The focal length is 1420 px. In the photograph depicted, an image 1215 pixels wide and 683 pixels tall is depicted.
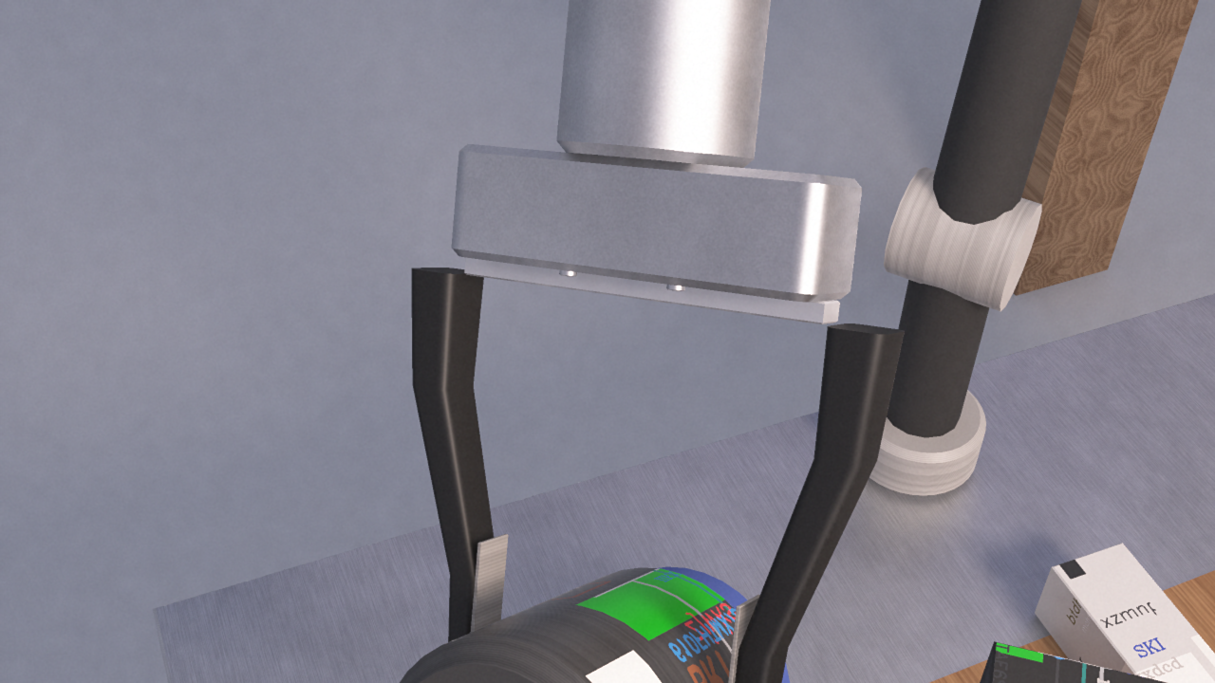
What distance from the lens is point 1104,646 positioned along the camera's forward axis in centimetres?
68.7

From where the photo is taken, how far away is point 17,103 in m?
2.36

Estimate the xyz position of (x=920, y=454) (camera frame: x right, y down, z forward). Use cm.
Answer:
(17.1, 6.2, 77.7)

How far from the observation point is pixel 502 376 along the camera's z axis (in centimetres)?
190.8

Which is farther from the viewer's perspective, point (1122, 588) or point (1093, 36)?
point (1093, 36)

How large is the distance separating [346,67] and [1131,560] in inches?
77.36

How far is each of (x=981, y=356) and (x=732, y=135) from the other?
64.69 inches

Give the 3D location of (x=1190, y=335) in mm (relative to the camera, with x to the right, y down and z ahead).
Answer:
(370, -4, 900)

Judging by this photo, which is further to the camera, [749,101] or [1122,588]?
[1122,588]

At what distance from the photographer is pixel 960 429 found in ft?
2.59

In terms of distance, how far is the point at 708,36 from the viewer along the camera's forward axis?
37.2 cm

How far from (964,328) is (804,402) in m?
1.16

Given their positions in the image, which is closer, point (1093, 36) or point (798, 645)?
point (798, 645)

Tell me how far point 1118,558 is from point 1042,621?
5.2 cm

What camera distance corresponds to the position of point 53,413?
1846 mm

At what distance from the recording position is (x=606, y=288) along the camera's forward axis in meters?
0.41

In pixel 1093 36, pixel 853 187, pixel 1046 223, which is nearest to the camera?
pixel 853 187

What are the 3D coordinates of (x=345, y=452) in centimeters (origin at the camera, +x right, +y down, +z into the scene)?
(-33.3, 14.2, 180.3)

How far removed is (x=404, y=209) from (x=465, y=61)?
42.3cm

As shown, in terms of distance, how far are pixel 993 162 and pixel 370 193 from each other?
1.63 metres

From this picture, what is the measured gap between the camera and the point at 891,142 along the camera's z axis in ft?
7.59

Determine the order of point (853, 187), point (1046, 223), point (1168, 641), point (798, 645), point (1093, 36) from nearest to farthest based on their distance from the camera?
point (853, 187) < point (1168, 641) < point (798, 645) < point (1093, 36) < point (1046, 223)

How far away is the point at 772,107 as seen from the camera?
238.3 centimetres
